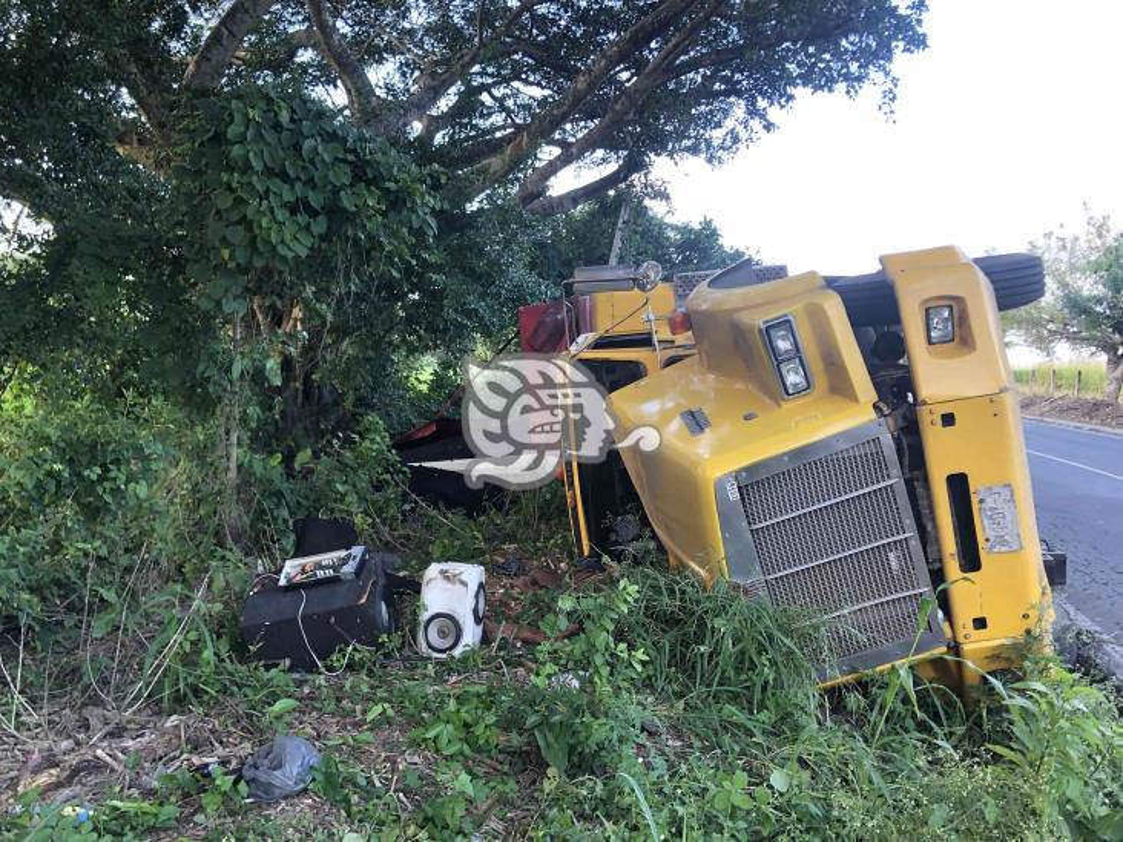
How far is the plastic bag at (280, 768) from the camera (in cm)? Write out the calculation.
Opposite edges: (242, 767), (317, 767)
Physical size ≈ 24.9 cm
Size in the image = 317 - 242 = 75 px
Focal length ≈ 800 px
Depth = focal length * physical size / size in the image = 800 * 24.9 / 75 = 265.6 cm
